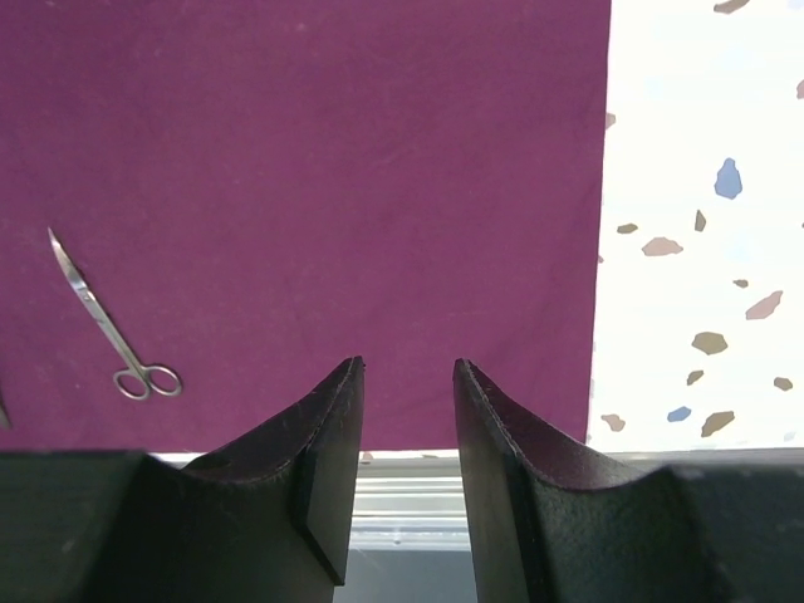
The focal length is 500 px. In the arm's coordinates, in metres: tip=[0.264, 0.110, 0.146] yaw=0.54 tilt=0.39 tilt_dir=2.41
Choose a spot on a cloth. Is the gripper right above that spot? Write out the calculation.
Cloth: pixel (289, 187)
Going straight down, the gripper lands at: (440, 221)
Offset right in the picture ≈ -0.082 m
Offset up in the picture ≈ 0.017 m
Picture right, in the arm's axes = (cos(yaw), sin(yaw)) = (cos(0.54), sin(0.54)) = (0.858, 0.514)
Picture up, in the arm's axes = (-sin(yaw), cos(yaw)) = (-0.514, 0.858)
Move = offset right · picture right + offset up · picture up = -0.082 · (0.858, 0.514) + 0.017 · (-0.514, 0.858) = (-0.079, -0.028) m
Target = tip + move = (0.264, 0.110) + (-0.079, -0.028) = (0.185, 0.082) m
Length of the move = √((-0.079)² + (-0.028)²) = 0.084 m
Lined up (within 0.02 m)? 0.084 ≥ 0.02, so no
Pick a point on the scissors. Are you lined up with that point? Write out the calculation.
Scissors: pixel (138, 371)
Going straight down, the gripper lands at: (440, 221)
Offset right in the picture ≈ -0.213 m
Offset up in the picture ≈ -0.120 m
Picture right, in the arm's axes = (cos(yaw), sin(yaw)) = (cos(0.54), sin(0.54)) = (0.858, 0.514)
Picture up, in the arm's axes = (-sin(yaw), cos(yaw)) = (-0.514, 0.858)
Move = offset right · picture right + offset up · picture up = -0.213 · (0.858, 0.514) + (-0.120) · (-0.514, 0.858) = (-0.121, -0.212) m
Target = tip + move = (0.264, 0.110) + (-0.121, -0.212) = (0.143, -0.102) m
Length of the move = √((-0.121)² + (-0.212)²) = 0.244 m
Lined up (within 0.02 m)? 0.244 ≥ 0.02, so no
